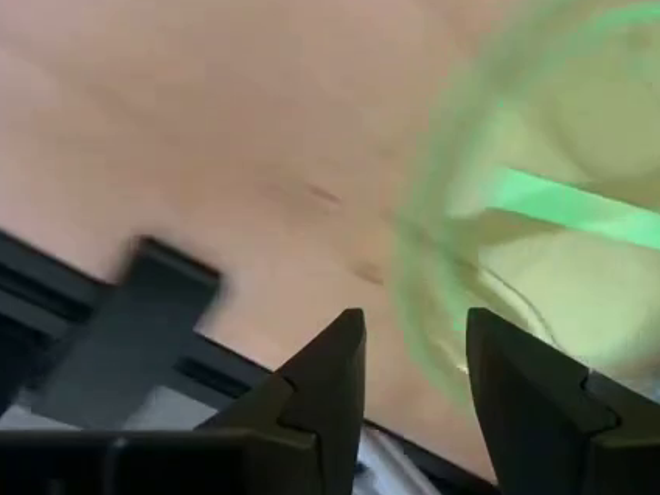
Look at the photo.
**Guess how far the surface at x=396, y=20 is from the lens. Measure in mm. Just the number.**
122

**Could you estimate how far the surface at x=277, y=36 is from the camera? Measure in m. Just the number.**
0.120

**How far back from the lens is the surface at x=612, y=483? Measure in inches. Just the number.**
2.1

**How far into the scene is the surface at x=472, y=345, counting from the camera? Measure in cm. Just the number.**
10.1

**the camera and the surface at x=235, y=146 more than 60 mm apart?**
Yes.

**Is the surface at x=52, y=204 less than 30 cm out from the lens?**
Yes.

